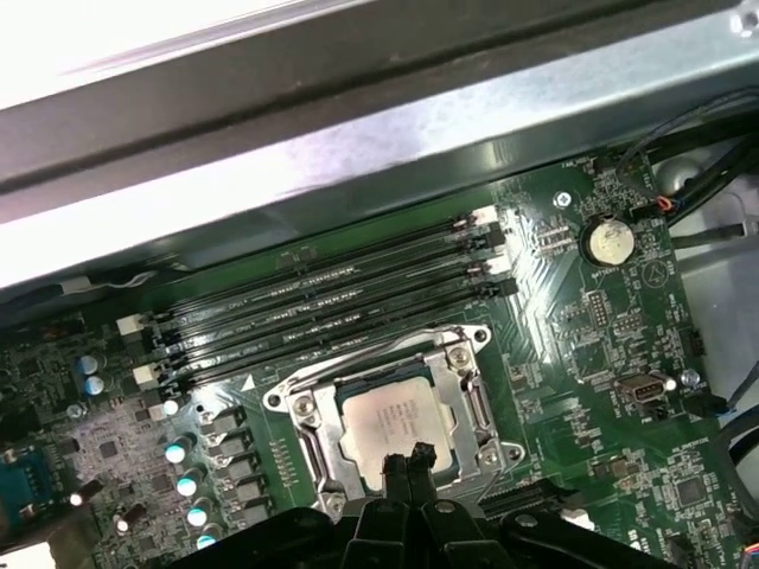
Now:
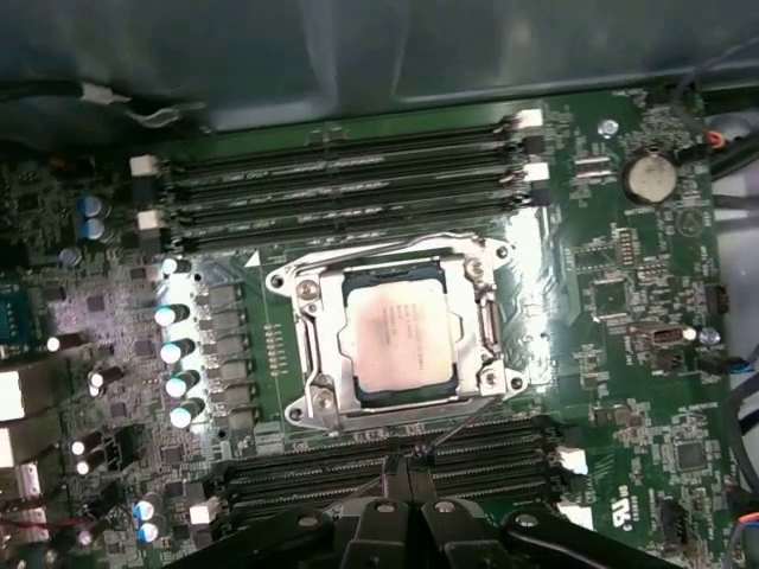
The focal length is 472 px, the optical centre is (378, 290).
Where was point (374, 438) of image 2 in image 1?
hidden
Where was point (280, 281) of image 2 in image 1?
[277, 399]
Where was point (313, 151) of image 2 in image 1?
[285, 276]
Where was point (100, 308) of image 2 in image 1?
[113, 453]
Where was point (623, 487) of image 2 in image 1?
[631, 532]
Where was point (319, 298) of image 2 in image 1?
[316, 410]
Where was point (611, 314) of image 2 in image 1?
[594, 373]
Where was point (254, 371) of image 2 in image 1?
[267, 485]
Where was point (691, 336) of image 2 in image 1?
[672, 386]
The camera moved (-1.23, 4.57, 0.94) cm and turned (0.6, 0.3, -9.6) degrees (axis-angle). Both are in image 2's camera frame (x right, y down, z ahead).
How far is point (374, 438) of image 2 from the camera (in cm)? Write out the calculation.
Same point in image 1: hidden, so can't triangulate
Estimated depth ≈ 19.9 cm
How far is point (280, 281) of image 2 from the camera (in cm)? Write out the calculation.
Same point in image 1: (277, 399)
Lens distortion: small
Corrected for the turn = (277, 399) rotated by (-0.6, -0.3, 9.6) degrees = (257, 386)
Parallax in y = 386 − 281 = 105 px
Pixels from centre = 386 − 290 = 96 px
Depth = (focal length × move down − pixels from centre × move ahead) ÷ parallax = (472 × 4.57 − 96 × 0.94) ÷ 105 = (2157.04 − 90.24) ÷ 105 = 2066.8 ÷ 105 = 19.7 cm
